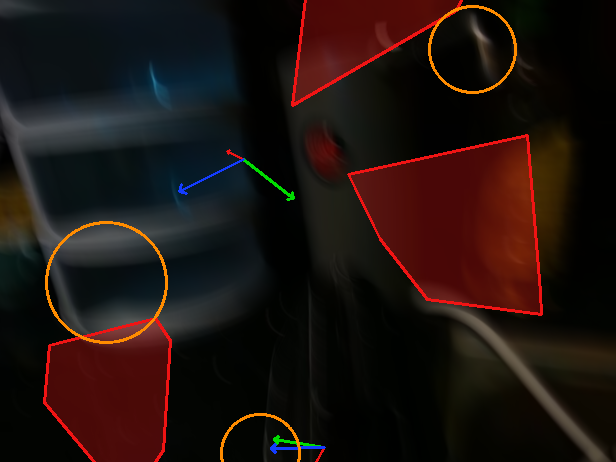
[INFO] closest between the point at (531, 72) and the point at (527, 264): the point at (531, 72)
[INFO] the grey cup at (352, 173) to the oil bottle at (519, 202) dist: 15.8 centimetres
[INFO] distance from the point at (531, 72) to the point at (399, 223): 16.2 centimetres
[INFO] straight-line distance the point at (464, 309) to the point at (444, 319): 2.1 centimetres
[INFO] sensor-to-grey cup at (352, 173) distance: 34.0 centimetres
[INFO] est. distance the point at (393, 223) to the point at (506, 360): 15.0 centimetres
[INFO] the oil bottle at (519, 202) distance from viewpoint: 36.0 centimetres
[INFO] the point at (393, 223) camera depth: 35.7 centimetres
